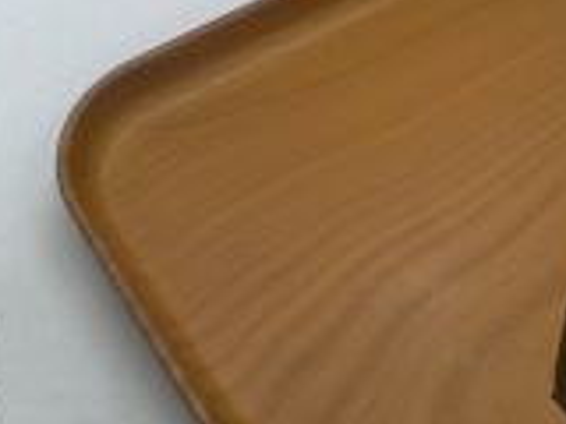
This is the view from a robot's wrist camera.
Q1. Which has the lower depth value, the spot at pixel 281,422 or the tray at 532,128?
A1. the spot at pixel 281,422

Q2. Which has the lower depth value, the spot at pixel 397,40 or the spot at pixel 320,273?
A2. the spot at pixel 320,273

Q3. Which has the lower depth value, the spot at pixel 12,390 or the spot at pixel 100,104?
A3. the spot at pixel 12,390

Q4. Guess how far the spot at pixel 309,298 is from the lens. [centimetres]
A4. 18 cm

